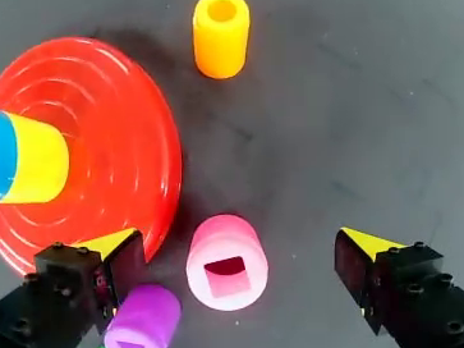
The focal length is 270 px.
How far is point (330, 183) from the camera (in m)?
0.166
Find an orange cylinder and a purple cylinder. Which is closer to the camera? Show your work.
Orange cylinder: at (221, 12), depth: about 12.6 cm
Purple cylinder: at (139, 333), depth: about 9.4 cm
Compare the depths: 9.4 < 12.6
Answer: purple cylinder
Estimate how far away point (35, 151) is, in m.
0.097
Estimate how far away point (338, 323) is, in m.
0.152
